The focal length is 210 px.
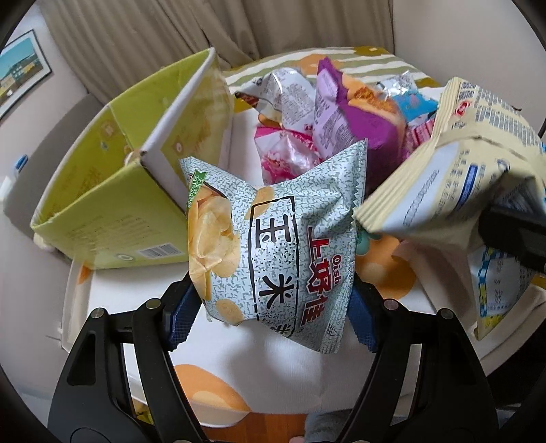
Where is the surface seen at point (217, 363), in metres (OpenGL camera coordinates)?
(-0.041, -0.111, -0.122)

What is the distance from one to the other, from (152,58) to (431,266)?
149.7cm

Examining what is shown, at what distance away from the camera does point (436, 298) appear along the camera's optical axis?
0.109 m

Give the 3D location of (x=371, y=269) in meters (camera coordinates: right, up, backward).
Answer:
(0.074, -0.042, -0.141)

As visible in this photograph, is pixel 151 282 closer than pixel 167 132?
No

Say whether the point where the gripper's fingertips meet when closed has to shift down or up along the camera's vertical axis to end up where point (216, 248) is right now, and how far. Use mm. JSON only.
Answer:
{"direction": "up", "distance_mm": 22}

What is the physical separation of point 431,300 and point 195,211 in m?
0.164

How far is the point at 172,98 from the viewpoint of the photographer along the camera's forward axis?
27.8 cm

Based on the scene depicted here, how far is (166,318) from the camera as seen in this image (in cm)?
6.4

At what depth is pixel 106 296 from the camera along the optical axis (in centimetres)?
18.4

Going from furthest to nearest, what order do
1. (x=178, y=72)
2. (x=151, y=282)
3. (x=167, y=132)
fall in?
(x=178, y=72)
(x=151, y=282)
(x=167, y=132)

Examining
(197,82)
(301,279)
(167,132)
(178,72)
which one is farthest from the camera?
(178,72)

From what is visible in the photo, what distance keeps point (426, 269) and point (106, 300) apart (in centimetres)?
32.8

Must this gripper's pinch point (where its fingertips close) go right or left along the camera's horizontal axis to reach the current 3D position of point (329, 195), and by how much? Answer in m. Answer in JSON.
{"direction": "right", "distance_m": 0.023}

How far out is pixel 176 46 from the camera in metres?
0.834

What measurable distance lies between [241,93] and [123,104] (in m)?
0.242

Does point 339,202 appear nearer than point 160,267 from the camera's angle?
Yes

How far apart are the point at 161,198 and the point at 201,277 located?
2.05 inches

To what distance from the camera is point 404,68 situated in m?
0.622

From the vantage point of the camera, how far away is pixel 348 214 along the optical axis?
0.078m

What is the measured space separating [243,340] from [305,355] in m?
0.045

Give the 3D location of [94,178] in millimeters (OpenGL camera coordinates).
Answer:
(-294, 58, -251)

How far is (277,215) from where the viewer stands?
77mm

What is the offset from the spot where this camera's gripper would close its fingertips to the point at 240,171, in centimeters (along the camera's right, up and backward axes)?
(-3.6, 8.1, -10.2)

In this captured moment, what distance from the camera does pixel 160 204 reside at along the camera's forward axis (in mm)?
106

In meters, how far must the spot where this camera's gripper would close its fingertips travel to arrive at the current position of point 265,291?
0.060

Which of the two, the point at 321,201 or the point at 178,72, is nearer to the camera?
the point at 321,201
